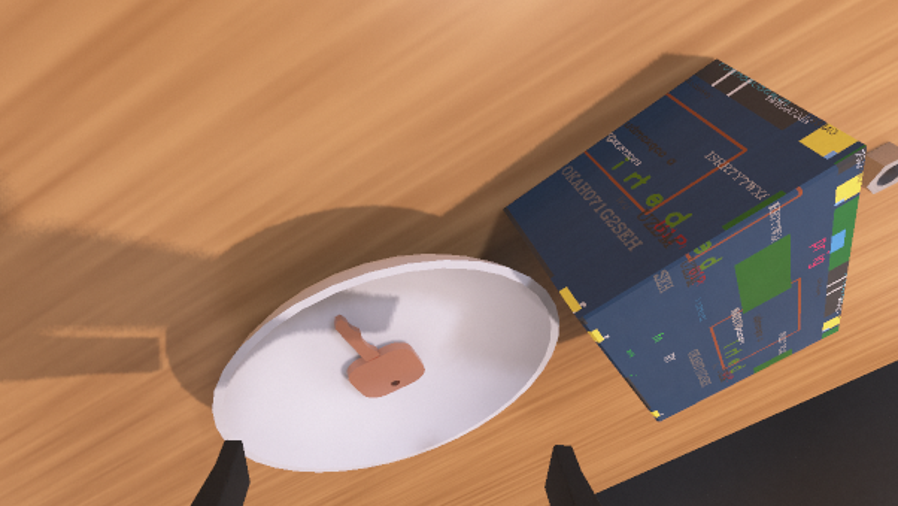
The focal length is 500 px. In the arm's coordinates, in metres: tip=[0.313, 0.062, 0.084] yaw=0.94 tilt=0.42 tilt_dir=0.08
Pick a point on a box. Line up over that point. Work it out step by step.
Box: pixel (701, 236)
Spot straight below the gripper: (355, 319)
Error right in the image ~ 0.080 m
Error up in the image ~ 0.056 m
Image right, in the arm's axes = (cos(yaw), sin(yaw)) = (cos(0.94), sin(0.94)) = (0.590, 0.808)
Image up, in the arm's axes = (-sin(yaw), cos(yaw)) = (-0.808, 0.590)
Move = error right * image right + error up * image up = 0.080 * (0.590, 0.808) + 0.056 * (-0.808, 0.590) = (0.002, 0.098) m
New position = tip + move = (0.313, 0.062) + (0.002, 0.098) = (0.315, 0.160) m
Length of the move = sqrt(0.002**2 + 0.098**2) = 0.098 m
Lined up to begin with (within 0.02 m)? 0.098 >= 0.02, so no
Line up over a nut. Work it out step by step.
Nut: pixel (883, 161)
Spot straight below the gripper: (355, 319)
Error right in the image ~ 0.204 m
Error up in the image ~ 0.029 m
Image right, in the arm's axes = (cos(yaw), sin(yaw)) = (cos(0.94), sin(0.94)) = (0.590, 0.808)
Image up, in the arm's axes = (-sin(yaw), cos(yaw)) = (-0.808, 0.590)
Move = error right * image right + error up * image up = 0.204 * (0.590, 0.808) + 0.029 * (-0.808, 0.590) = (0.097, 0.182) m
New position = tip + move = (0.313, 0.062) + (0.097, 0.182) = (0.410, 0.244) m
Length of the move = sqrt(0.097**2 + 0.182**2) = 0.206 m
Lined up to begin with (within 0.02 m)? 0.206 >= 0.02, so no
